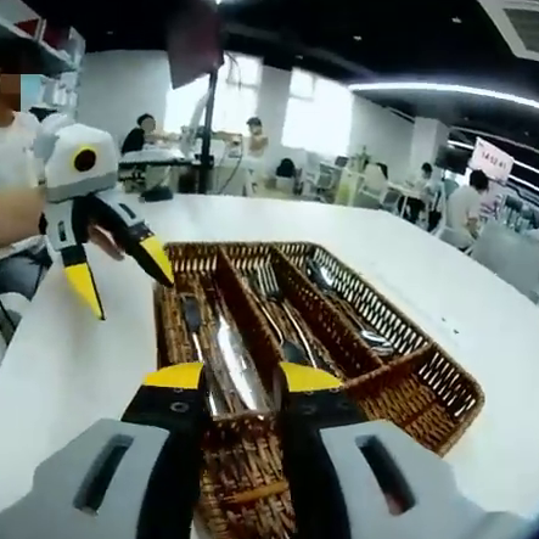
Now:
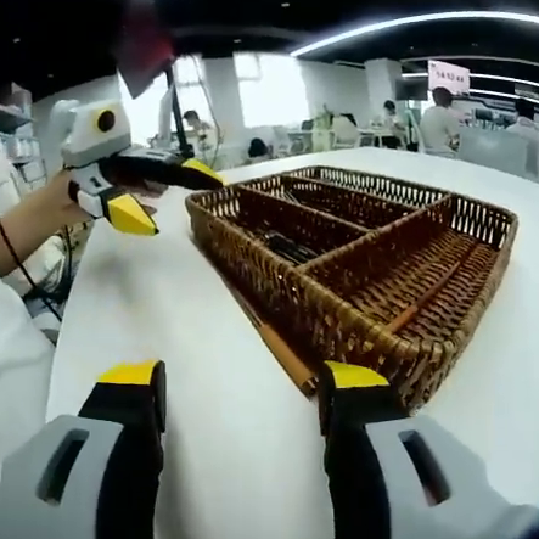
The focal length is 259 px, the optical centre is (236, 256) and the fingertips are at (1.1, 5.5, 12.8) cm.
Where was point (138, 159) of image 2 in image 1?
[109, 211]
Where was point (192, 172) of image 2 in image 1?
[145, 254]
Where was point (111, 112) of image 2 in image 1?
[92, 151]
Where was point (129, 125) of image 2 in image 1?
[113, 164]
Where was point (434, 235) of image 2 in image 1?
[390, 384]
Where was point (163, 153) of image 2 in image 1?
[135, 211]
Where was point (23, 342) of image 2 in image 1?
out of view
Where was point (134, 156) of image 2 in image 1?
[107, 204]
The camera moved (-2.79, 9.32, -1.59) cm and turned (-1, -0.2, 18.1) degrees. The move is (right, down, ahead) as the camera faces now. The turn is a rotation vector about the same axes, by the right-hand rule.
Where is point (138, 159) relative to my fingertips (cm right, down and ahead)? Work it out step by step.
Same point in image 1: (109, 211)
Lens distortion: too large to triangulate
Depth by eye ≈ 23.4 cm
Right of the camera ≈ -9.9 cm
Down from the camera ≈ -9.7 cm
Offset = (right, down, depth) - fingertips = (-9.9, -9.7, 23.4) - (1.1, 5.5, 12.8) = (-11.0, -15.2, 10.6) cm
If I closed now, would that point be between the fingertips? no
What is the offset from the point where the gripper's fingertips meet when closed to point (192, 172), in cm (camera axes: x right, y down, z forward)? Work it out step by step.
Same point in image 1: (145, 254)
Lens distortion: small
Corrected for the turn = (145, 254) rotated by (1, 0.2, -18.1) degrees = (149, 278)
Disparity in y = 278 - 172 = 106 px
Pixels from centre = 278 - 256 = 22 px
Depth = (focal length * move down - pixels from centre * move ahead) / disparity = (259 * 9.32 - 22 * (-1.59)) / 106 = (2413.88 - (-34.98)) / 106 = 2448.86 / 106 = 23.1 cm
Right of the camera ≈ -4.1 cm
Down from the camera ≈ -7.9 cm
Offset = (right, down, depth) - fingertips = (-4.1, -7.9, 23.1) - (1.1, 5.5, 12.8) = (-5.2, -13.4, 10.3) cm
If I closed now, would that point be between the fingertips? no
